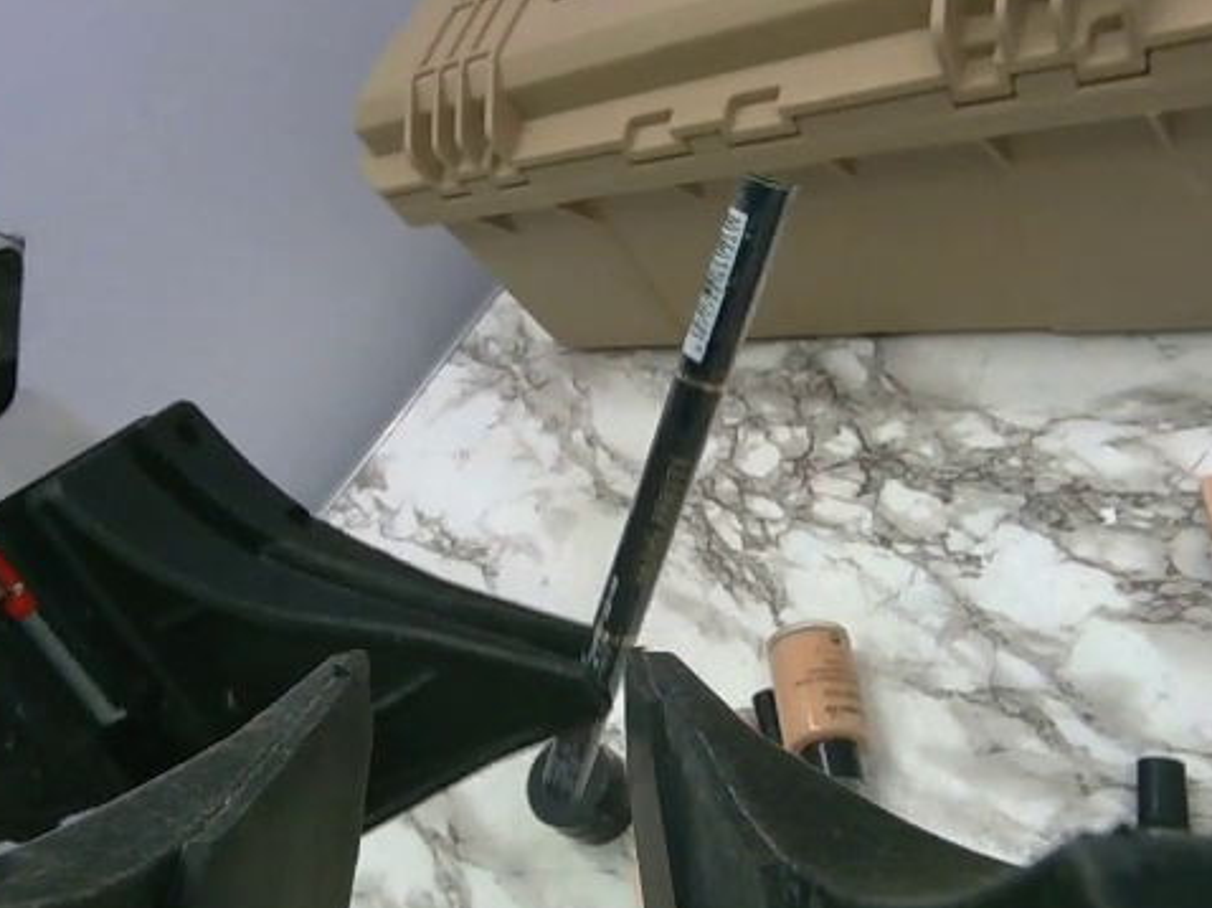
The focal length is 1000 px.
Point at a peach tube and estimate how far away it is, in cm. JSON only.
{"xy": [817, 686], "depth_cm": 41.5}
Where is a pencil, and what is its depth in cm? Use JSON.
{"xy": [685, 407], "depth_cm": 17.4}
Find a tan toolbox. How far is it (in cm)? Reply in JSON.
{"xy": [863, 110], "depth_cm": 36.2}
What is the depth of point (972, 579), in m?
0.437
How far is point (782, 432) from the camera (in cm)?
53.6
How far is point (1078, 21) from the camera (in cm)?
30.4
